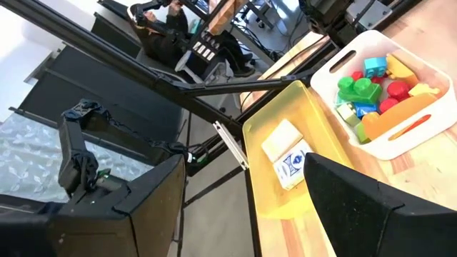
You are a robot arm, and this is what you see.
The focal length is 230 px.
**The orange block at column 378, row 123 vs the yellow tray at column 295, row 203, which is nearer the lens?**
orange block

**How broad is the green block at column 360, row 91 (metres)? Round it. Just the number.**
0.04

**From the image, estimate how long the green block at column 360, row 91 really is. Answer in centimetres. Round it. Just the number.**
7

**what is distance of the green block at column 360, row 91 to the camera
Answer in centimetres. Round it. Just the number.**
38

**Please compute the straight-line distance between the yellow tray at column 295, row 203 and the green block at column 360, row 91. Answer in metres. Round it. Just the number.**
0.22

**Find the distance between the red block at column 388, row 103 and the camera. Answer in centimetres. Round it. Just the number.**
36

